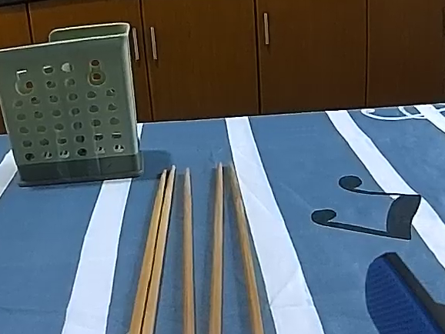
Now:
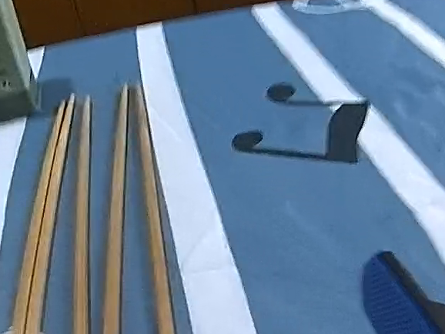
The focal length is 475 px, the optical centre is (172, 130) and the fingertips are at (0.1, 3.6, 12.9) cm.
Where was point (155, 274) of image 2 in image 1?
[250, 305]
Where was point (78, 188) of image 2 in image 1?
[182, 237]
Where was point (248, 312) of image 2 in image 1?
out of view
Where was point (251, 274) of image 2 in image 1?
[325, 312]
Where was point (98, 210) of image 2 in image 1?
[201, 255]
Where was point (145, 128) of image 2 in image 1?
[238, 198]
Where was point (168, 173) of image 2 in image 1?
[258, 234]
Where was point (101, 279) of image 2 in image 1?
[204, 305]
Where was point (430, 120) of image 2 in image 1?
out of view
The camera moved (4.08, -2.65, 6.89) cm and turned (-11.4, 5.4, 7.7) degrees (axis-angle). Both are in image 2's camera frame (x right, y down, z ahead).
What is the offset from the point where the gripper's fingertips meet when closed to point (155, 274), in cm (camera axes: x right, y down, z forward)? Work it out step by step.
In image 1: (250, 305)
Lens distortion: too large to triangulate
Depth by eye ≈ 23.6 cm
Right of the camera ≈ -0.9 cm
Down from the camera ≈ 7.4 cm
Offset = (right, down, depth) - fingertips = (-0.9, 7.4, 23.6) - (0.1, 3.6, 12.9) = (-1.0, 3.8, 10.7) cm
Between the fingers? no
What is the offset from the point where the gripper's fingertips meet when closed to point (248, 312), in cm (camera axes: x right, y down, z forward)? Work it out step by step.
In image 1: out of view, so can't triangulate
Depth by eye ≈ 21.0 cm
Right of the camera ≈ 3.6 cm
Down from the camera ≈ 8.6 cm
Offset = (right, down, depth) - fingertips = (3.6, 8.6, 21.0) - (0.1, 3.6, 12.9) = (3.5, 5.0, 8.1) cm
Between the fingers? no
